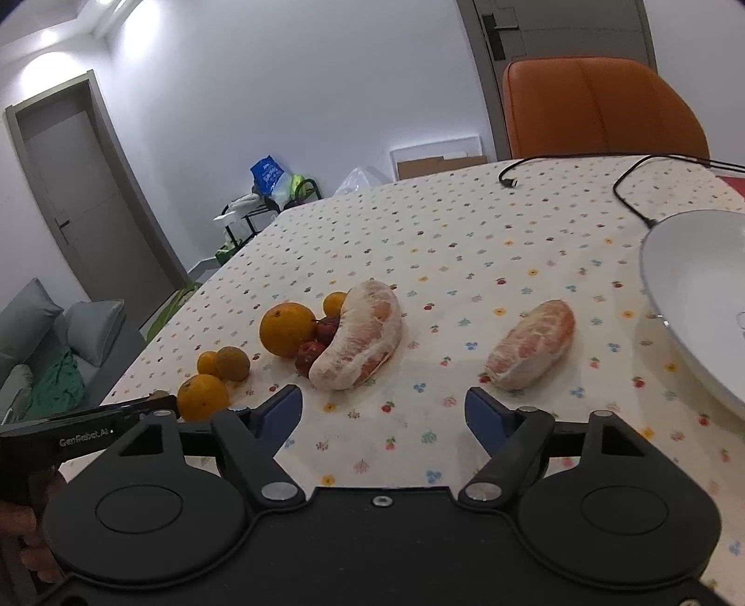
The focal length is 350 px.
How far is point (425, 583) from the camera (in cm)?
3.6
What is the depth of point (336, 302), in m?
0.254
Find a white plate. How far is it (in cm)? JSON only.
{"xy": [675, 299], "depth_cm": 15.6}
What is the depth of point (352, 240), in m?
0.379
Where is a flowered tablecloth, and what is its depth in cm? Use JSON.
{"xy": [419, 243], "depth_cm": 32.8}
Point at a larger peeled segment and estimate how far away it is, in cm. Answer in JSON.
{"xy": [361, 343], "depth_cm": 21.0}
